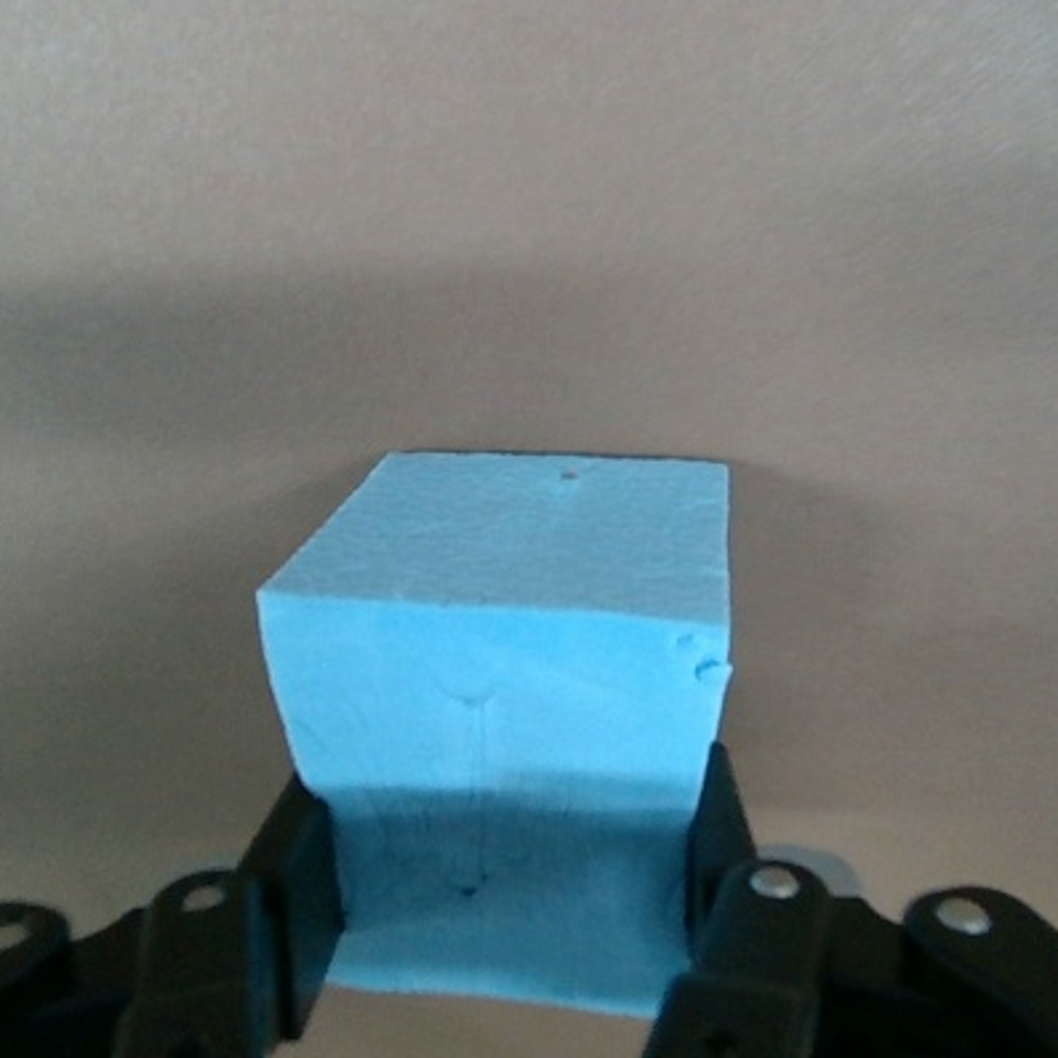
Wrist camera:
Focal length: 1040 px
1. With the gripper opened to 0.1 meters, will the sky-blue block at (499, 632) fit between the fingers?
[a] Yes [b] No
a
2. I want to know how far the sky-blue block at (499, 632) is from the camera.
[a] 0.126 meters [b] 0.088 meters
a
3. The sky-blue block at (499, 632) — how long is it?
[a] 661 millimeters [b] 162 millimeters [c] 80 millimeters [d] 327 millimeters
c
